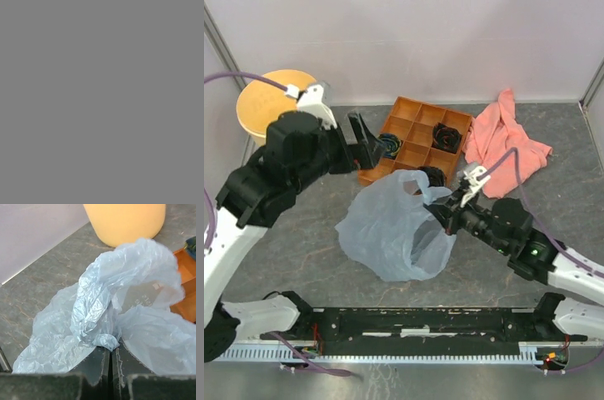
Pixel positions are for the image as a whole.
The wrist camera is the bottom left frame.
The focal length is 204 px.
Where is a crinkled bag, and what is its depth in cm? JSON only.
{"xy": [122, 295], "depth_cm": 12.9}
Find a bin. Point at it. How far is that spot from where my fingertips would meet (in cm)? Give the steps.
Where the fingertips would meet: at (111, 337), depth ≈ 15.0 cm
Bin: at (124, 220), depth ≈ 48.8 cm
Forward = object depth - fingertip depth = 48.8 - 15.0 = 33.8 cm
Right of the fingertips ≈ 2.8 cm
Down from the fingertips ≈ -24.3 cm
Straight-line distance = sqrt(forward^2 + right^2 + down^2) = sqrt(33.8^2 + 2.8^2 + (-24.3)^2) = 41.7 cm
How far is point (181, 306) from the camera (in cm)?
42.3
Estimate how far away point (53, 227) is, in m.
0.708
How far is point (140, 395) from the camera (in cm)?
3.1
